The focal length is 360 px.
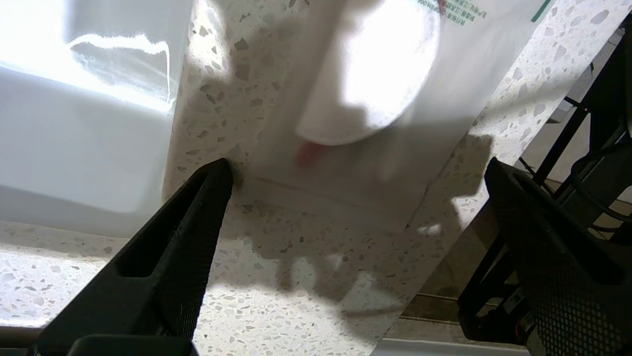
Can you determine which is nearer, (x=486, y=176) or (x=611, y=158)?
(x=486, y=176)

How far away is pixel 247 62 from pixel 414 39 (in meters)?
0.05

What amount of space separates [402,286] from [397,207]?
55 millimetres

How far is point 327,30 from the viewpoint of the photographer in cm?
10.7

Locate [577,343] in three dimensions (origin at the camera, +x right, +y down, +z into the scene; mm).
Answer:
(59, 37, 77)

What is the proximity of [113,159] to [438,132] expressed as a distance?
0.424 ft

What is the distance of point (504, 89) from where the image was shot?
12.4 centimetres

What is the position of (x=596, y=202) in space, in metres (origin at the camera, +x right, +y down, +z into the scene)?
(0.211, 0.018, 0.259)

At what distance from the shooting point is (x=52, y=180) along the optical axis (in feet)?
0.48

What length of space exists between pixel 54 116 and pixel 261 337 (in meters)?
0.14

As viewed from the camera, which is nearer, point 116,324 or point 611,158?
point 116,324

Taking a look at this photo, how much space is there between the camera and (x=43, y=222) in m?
0.15

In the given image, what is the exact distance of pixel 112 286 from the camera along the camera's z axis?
0.253 feet

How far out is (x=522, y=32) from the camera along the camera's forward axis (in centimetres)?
11.2

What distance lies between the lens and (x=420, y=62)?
4.46 inches

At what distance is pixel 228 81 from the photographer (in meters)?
0.11

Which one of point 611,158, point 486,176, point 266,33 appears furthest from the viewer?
point 611,158

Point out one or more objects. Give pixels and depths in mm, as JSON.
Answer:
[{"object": "white round disc", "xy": [373, 70], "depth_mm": 114}]
